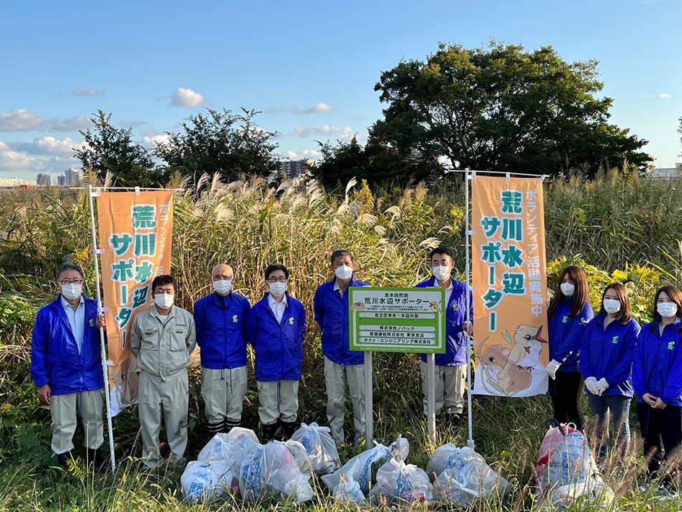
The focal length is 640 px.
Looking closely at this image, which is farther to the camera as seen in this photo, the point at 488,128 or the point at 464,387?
the point at 488,128

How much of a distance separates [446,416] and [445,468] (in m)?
1.32

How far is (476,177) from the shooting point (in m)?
5.56

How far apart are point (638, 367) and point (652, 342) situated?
21cm

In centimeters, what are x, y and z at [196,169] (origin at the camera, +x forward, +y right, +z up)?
(1486, -328, 195)

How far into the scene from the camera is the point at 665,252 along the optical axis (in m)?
7.03

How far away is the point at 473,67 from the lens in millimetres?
21419

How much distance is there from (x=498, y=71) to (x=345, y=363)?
17.8m

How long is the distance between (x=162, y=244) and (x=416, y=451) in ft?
9.16

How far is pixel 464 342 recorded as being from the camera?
18.5 ft

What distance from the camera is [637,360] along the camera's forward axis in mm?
4496

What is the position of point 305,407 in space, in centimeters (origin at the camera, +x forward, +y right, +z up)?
(614, -34, -148)

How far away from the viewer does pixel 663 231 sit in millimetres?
9143

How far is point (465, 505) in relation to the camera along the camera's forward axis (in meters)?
4.09

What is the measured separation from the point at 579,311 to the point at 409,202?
5.58 m

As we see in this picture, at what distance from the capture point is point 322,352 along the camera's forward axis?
6.12 m

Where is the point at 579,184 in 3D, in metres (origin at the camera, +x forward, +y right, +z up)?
(11.80, 4.51, 1.35)

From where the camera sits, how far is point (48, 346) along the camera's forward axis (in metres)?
5.14

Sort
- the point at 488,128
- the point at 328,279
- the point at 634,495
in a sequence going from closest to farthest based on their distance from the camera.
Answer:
1. the point at 634,495
2. the point at 328,279
3. the point at 488,128

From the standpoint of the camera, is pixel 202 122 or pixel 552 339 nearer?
pixel 552 339

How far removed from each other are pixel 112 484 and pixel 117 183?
1023 centimetres

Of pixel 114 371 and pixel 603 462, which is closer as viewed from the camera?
pixel 603 462

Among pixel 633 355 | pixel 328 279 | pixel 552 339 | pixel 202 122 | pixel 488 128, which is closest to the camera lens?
pixel 633 355
